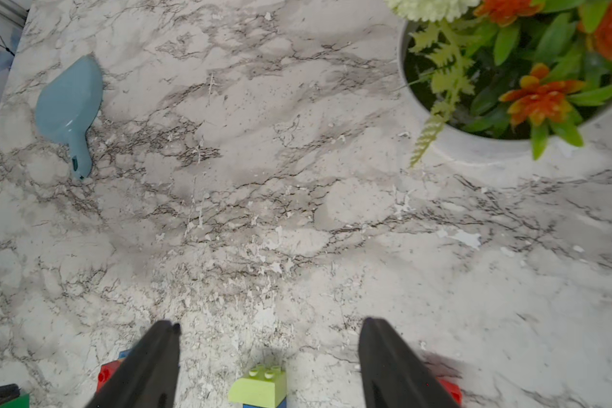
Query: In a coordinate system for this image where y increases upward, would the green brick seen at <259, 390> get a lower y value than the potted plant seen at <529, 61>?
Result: yes
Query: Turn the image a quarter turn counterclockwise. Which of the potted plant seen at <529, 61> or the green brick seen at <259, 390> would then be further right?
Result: the green brick
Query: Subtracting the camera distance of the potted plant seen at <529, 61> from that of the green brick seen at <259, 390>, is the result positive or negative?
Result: positive
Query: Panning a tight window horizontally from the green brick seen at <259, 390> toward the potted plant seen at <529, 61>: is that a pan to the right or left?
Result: right
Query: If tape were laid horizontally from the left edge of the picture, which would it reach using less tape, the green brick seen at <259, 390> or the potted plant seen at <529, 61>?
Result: the green brick
